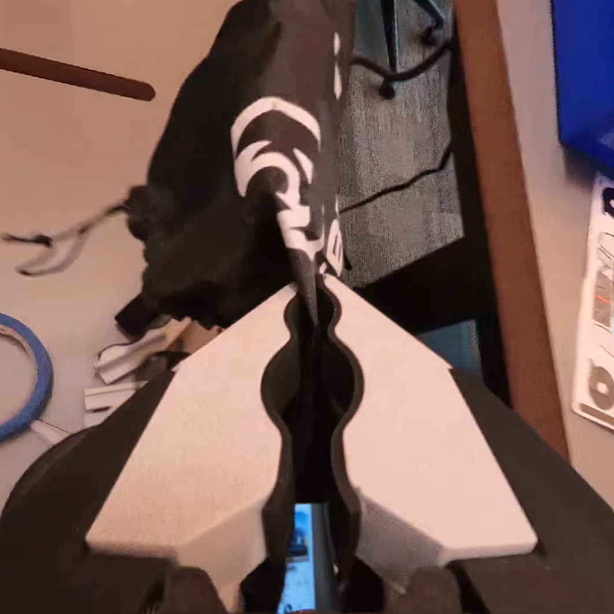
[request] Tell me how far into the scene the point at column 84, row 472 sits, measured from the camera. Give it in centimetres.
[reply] 7.3
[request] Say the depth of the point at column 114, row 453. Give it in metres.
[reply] 0.076
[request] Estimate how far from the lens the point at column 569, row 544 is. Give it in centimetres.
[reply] 6.1
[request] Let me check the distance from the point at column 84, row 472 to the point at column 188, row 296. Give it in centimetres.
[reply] 8.5
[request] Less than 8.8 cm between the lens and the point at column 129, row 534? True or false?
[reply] true
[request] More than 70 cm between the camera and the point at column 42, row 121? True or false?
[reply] false
